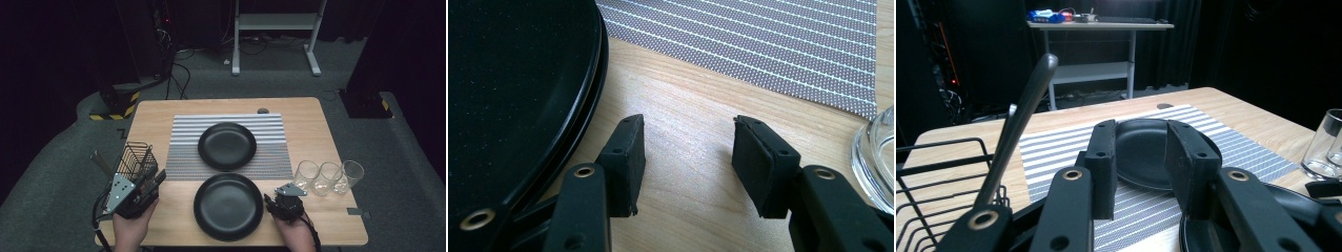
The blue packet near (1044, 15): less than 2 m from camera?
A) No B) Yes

B)

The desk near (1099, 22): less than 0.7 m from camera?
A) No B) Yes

A)

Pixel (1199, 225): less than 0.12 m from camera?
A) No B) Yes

A)

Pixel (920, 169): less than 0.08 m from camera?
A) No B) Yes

A)

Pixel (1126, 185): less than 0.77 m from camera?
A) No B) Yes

B)

